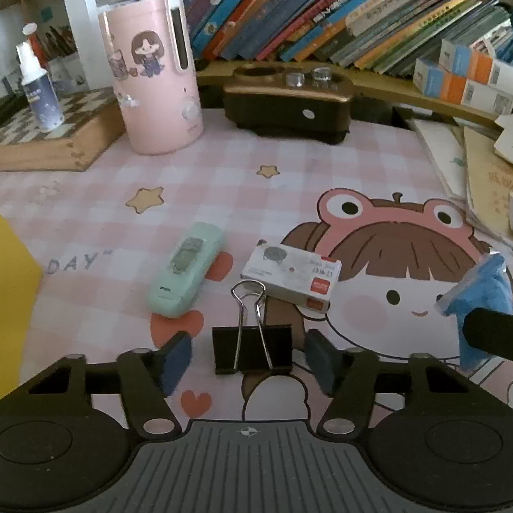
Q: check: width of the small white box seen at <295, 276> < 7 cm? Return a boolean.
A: true
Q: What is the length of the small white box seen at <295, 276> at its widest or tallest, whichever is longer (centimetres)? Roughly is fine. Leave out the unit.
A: 5
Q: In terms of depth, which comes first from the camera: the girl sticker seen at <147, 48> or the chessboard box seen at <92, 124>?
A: girl sticker
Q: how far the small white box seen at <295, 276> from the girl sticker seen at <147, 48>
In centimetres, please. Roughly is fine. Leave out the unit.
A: 23
